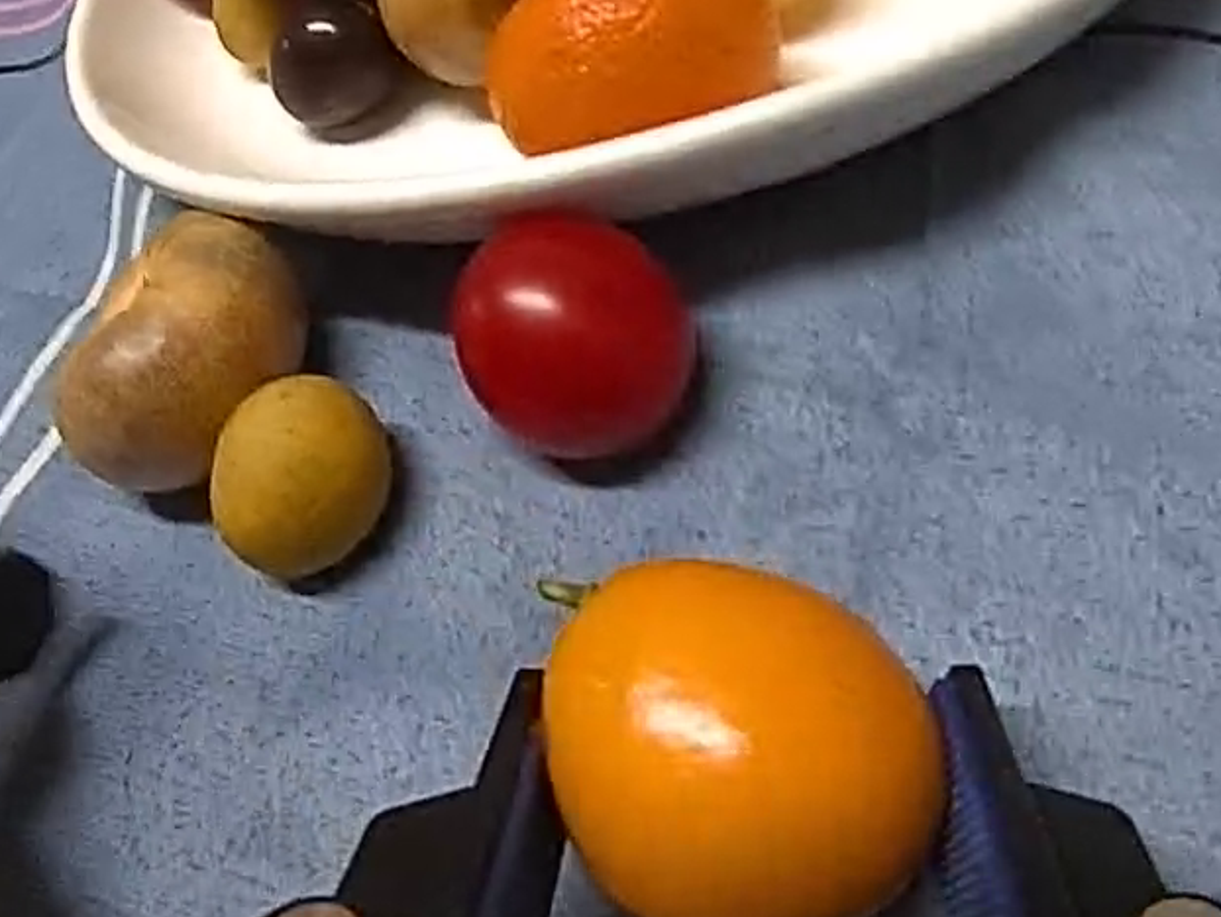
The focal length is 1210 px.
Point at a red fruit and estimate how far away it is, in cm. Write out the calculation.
Position in the image: (574, 336)
Edges: (480, 245), (668, 432)
Size in pixels = √((668 - 480)² + (432 - 245)²) = 265 px
Physical size ≈ 3.4 cm
Distance from the camera = focal length × physical size / size in pixels = 1210 × 3.4 / 265 = 15.5 cm
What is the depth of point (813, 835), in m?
0.095
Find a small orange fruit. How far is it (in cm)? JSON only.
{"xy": [744, 758], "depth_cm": 9.5}
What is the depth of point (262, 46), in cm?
22.1
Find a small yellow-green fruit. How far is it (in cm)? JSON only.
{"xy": [303, 478], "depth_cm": 14.9}
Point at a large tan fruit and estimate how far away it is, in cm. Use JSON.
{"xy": [175, 350], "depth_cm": 16.0}
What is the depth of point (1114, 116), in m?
0.179
